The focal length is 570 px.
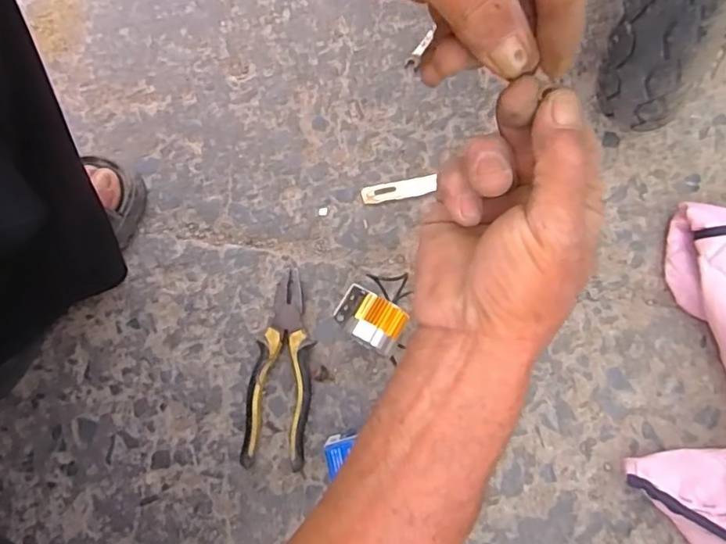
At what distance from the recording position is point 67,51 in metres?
0.651

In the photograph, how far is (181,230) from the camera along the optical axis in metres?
0.608

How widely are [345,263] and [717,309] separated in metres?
0.362

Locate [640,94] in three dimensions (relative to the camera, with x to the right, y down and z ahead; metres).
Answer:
(0.217, -0.140, 0.448)

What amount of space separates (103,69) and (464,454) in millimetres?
605

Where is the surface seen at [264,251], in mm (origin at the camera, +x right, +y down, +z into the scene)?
(-103, -22, 602)

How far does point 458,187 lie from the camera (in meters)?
0.266

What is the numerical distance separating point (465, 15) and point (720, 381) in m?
0.517

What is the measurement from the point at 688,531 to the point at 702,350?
17.2 cm

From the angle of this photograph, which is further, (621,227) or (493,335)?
(621,227)

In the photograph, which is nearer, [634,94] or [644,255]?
[634,94]

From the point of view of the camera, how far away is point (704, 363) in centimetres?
57.2

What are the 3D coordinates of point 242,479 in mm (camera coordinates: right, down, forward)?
(-117, 202, 556)

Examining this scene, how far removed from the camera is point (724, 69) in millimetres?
633

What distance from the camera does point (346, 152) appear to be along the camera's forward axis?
62.3cm

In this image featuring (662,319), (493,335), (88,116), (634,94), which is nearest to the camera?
(493,335)

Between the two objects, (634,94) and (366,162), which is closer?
(634,94)

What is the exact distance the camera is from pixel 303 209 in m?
0.610

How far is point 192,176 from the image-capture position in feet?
2.027

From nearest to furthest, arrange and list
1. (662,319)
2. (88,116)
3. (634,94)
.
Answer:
(634,94), (662,319), (88,116)

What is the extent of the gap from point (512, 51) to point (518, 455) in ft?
1.428

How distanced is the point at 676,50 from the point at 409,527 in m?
0.369

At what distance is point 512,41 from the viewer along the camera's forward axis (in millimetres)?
223
